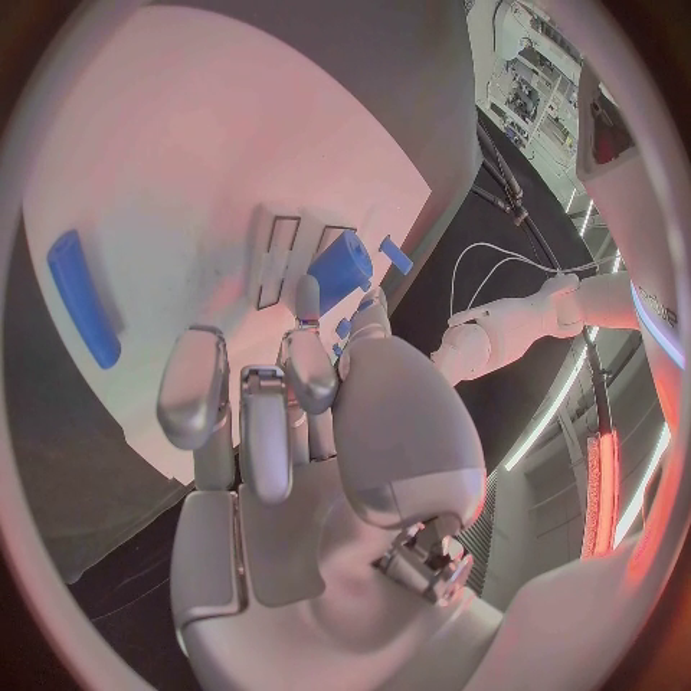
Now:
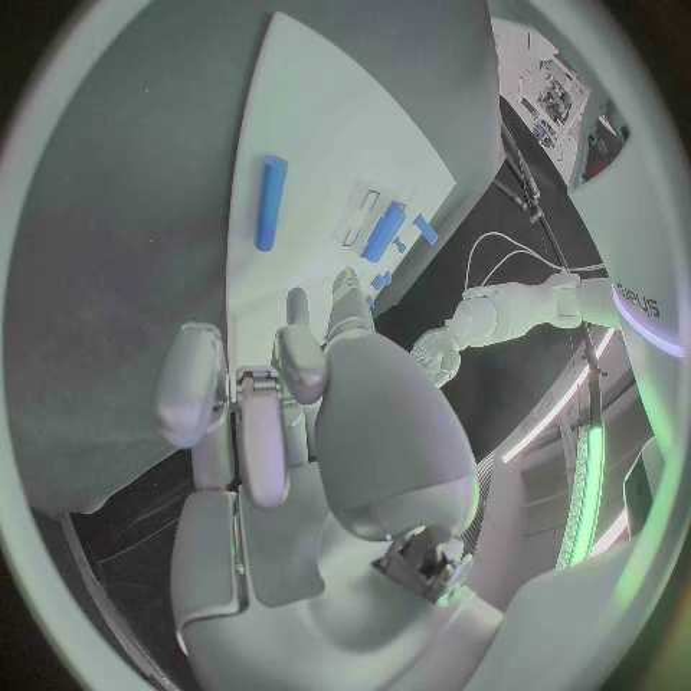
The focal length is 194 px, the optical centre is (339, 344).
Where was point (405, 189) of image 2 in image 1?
[355, 207]
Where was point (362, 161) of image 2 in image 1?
[251, 177]
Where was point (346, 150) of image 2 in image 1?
[205, 166]
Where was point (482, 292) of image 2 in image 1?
[471, 316]
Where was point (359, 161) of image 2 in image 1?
[244, 178]
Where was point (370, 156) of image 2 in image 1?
[266, 163]
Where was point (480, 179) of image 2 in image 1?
[458, 185]
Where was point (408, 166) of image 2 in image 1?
[352, 171]
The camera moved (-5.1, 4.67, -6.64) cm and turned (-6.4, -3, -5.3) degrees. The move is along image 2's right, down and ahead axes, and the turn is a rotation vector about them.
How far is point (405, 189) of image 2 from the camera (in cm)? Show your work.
Same point in image 1: (355, 207)
Lens distortion: too large to triangulate
Depth by eye ≈ 20.5 cm
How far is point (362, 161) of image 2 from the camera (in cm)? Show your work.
Same point in image 1: (251, 177)
Lens distortion: too large to triangulate
Depth by eye ≈ 13.5 cm
